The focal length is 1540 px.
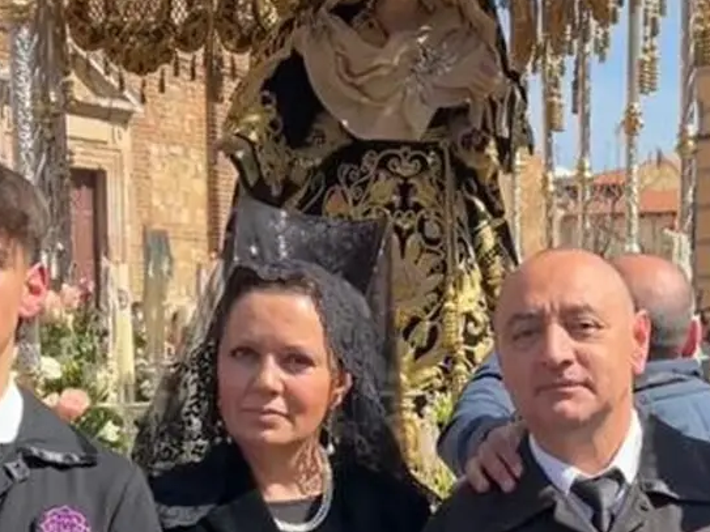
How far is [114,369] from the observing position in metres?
5.72

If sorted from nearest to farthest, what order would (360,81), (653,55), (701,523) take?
(701,523), (360,81), (653,55)

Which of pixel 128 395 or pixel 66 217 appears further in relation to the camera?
pixel 66 217

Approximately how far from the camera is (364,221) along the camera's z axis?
4.83 metres

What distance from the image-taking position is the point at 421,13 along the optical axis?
5570mm

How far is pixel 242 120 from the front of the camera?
18.9 feet

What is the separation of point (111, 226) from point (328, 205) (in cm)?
1277

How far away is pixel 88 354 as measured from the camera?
593 cm

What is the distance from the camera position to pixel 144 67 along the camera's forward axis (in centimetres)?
824

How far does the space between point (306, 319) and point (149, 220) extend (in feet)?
54.8

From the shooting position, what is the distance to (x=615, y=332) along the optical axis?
2.48m

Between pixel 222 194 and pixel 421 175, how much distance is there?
13.8 meters

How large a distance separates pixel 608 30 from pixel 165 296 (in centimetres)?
225

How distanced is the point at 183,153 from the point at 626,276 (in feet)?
55.4

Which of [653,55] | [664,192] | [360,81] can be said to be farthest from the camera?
[664,192]

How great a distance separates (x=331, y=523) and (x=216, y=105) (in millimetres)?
6894

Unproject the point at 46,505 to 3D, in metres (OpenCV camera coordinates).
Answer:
(-0.48, 0.38, 2.47)

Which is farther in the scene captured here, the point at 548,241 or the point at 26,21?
the point at 548,241

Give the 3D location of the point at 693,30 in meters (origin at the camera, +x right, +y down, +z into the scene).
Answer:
(1.38, -0.96, 6.22)

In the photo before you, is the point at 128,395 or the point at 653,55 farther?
the point at 653,55

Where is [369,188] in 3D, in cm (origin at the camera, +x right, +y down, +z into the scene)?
(6, -29, 577)

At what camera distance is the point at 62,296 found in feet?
20.0

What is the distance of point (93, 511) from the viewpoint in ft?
8.15
